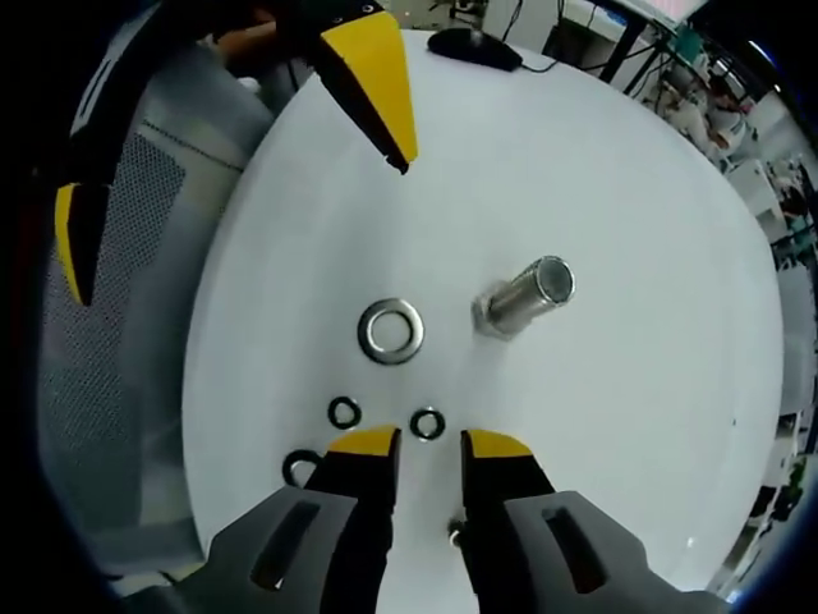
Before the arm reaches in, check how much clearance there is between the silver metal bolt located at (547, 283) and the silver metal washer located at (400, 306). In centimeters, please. 2.8
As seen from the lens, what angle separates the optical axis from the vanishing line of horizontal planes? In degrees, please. 78
